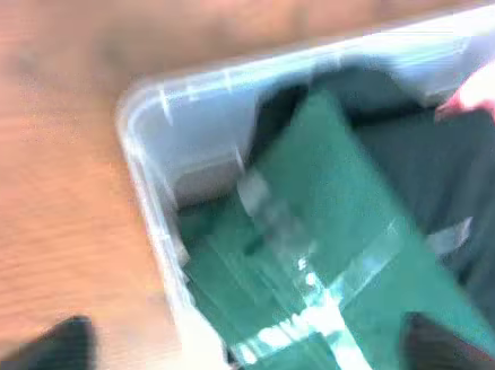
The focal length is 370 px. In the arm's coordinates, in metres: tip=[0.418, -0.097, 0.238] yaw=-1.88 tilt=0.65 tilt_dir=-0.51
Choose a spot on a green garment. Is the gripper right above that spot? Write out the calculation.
Green garment: pixel (302, 243)
Where the gripper would land: (205, 298)
Error right in the image ≈ 0.054 m
Error up in the image ≈ 0.032 m
Image right, in the arm's axes = (cos(yaw), sin(yaw)) = (cos(-1.88), sin(-1.88)) = (-0.304, -0.953)
Image up, in the arm's axes = (-sin(yaw), cos(yaw)) = (0.953, -0.304)
Move = error right × image right + error up × image up = 0.054 × (-0.304, -0.953) + 0.032 × (0.953, -0.304) = (0.014, -0.061) m
Target = tip + move = (0.418, -0.097) + (0.014, -0.061) = (0.432, -0.158) m
Length of the move = √(0.014² + (-0.061)²) = 0.063 m
Lined up (within 0.02 m)? 0.063 ≥ 0.02, so no
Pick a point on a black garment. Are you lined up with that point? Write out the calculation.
Black garment: pixel (441, 159)
Where the gripper would land: (205, 298)
Error right in the image ≈ 0.145 m
Error up in the image ≈ 0.086 m
Image right, in the arm's axes = (cos(yaw), sin(yaw)) = (cos(-1.88), sin(-1.88)) = (-0.304, -0.953)
Image up, in the arm's axes = (-sin(yaw), cos(yaw)) = (0.953, -0.304)
Move = error right × image right + error up × image up = 0.145 × (-0.304, -0.953) + 0.086 × (0.953, -0.304) = (0.038, -0.164) m
Target = tip + move = (0.418, -0.097) + (0.038, -0.164) = (0.456, -0.261) m
Length of the move = √(0.038² + (-0.164)²) = 0.168 m
Lined up (within 0.02 m)? 0.168 ≥ 0.02, so no
